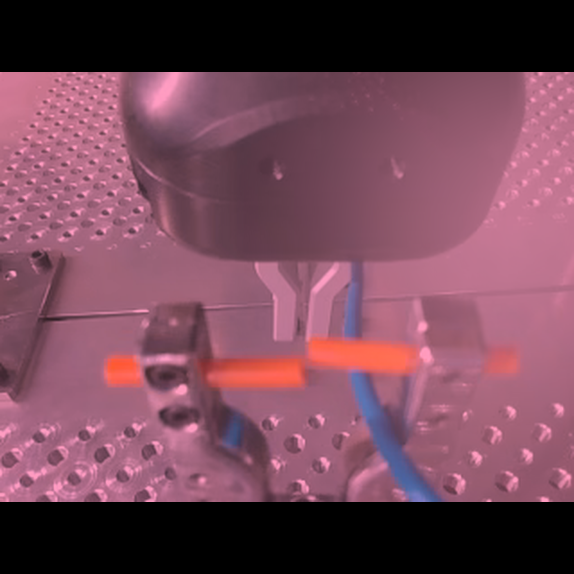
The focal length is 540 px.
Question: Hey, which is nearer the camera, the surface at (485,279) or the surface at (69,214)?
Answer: surface at (485,279)

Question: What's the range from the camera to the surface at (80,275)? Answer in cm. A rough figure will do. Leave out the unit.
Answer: 30

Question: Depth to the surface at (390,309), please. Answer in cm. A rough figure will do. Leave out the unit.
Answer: 28

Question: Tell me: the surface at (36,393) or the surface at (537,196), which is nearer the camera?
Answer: surface at (36,393)

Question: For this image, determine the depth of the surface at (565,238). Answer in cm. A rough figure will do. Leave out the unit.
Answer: 31

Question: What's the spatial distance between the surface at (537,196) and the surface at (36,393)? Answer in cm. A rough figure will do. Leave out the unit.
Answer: 30

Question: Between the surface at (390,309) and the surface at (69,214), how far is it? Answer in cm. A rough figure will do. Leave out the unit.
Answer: 21

